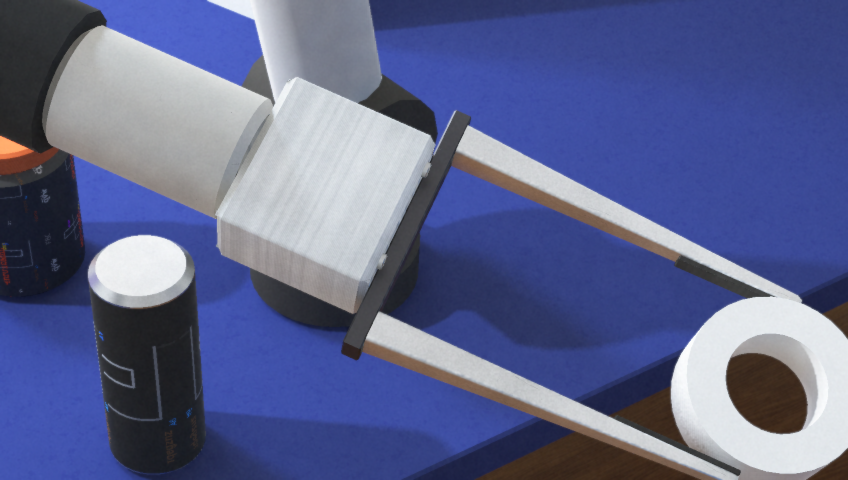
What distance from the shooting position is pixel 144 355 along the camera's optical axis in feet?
2.649

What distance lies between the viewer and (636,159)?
1101mm

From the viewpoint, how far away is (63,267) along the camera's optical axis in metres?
0.968

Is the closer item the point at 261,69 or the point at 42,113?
the point at 42,113

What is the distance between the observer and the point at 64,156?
92.9 centimetres

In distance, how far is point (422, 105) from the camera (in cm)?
89.8

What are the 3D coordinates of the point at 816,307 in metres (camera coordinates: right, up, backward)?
(0.251, -0.043, -1.025)

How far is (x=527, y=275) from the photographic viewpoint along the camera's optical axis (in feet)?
3.306

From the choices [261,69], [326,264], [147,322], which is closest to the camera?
[326,264]

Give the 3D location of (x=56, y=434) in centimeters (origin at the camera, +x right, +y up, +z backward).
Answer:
(-20.5, -10.8, -89.2)

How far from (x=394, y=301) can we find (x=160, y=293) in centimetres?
21.2

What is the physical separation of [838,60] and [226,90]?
80.4 cm

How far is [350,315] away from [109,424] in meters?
0.166

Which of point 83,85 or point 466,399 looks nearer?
point 83,85

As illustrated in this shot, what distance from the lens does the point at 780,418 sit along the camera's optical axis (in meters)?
1.859

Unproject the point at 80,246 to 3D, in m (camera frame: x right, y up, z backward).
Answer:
(-0.210, -0.004, -0.981)

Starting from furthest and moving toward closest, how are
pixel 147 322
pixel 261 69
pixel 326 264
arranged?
pixel 261 69
pixel 147 322
pixel 326 264

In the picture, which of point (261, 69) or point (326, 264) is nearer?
point (326, 264)

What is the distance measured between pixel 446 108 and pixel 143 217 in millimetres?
235

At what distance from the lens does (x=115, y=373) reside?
82.2 cm

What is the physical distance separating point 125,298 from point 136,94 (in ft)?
1.026

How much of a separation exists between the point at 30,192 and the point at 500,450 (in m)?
0.307

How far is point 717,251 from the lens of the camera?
103.3 cm
